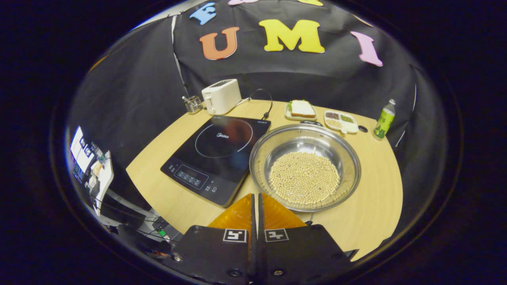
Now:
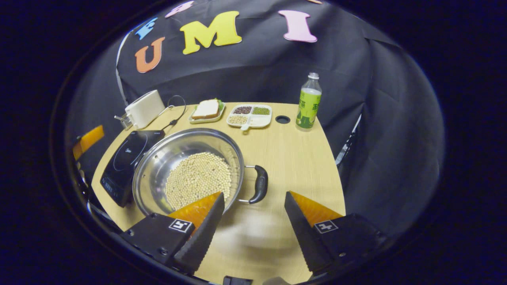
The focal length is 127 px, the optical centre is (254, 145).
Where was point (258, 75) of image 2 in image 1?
[337, 86]
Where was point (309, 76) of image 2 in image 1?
[390, 101]
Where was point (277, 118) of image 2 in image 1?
[358, 127]
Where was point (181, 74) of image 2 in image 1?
[262, 69]
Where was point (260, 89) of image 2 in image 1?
[336, 98]
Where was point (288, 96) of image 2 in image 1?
[357, 108]
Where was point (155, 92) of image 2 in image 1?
[235, 80]
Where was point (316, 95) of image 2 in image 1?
[392, 116]
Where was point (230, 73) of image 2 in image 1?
[313, 79]
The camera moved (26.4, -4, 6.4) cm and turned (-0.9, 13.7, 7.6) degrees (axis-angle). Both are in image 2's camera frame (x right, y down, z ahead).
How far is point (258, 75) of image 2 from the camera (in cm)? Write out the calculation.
Same point in image 1: (337, 86)
Lens distortion: too large to triangulate
Depth ≈ 58.0 cm
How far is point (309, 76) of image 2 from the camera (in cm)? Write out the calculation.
Same point in image 1: (390, 101)
Lens distortion: too large to triangulate
Depth ≈ 28.5 cm
